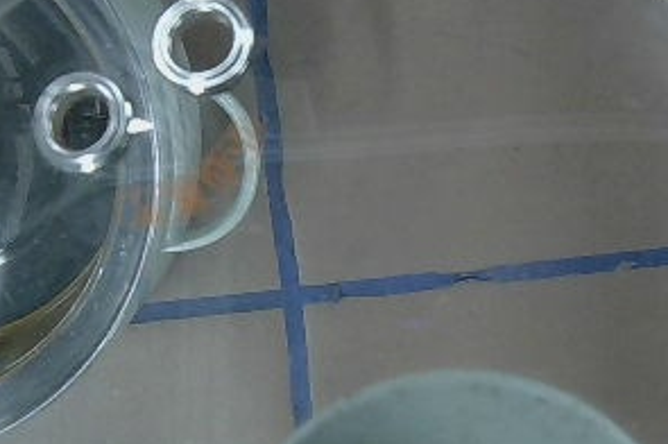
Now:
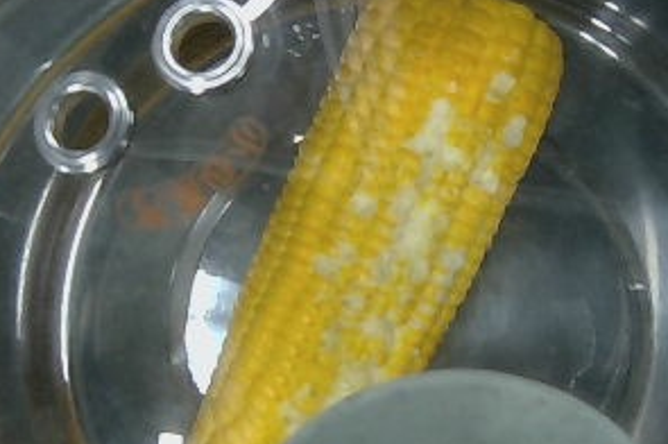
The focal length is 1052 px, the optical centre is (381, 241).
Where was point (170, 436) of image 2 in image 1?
out of view
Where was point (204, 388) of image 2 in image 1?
out of view
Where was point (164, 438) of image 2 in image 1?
out of view
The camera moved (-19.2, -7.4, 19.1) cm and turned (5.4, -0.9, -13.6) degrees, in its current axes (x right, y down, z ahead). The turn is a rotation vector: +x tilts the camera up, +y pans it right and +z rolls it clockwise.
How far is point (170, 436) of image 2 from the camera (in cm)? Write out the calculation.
Match in image 1: out of view, so can't triangulate
Depth by eye ≈ 26.4 cm
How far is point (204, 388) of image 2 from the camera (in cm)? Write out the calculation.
Match in image 1: out of view, so can't triangulate
Depth by eye ≈ 26.7 cm
